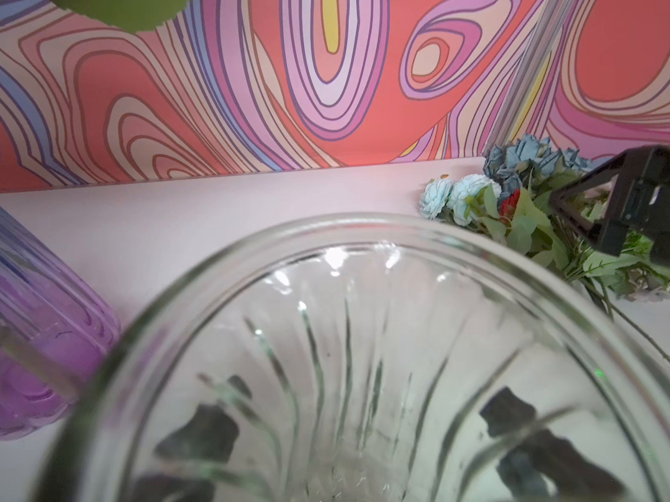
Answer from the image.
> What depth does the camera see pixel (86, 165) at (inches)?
18.0
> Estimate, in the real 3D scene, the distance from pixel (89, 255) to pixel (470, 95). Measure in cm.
71.5
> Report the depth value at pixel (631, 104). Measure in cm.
44.3
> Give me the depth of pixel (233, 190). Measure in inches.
18.4
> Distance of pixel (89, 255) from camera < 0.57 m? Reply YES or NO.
YES.
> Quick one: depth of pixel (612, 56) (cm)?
45.4
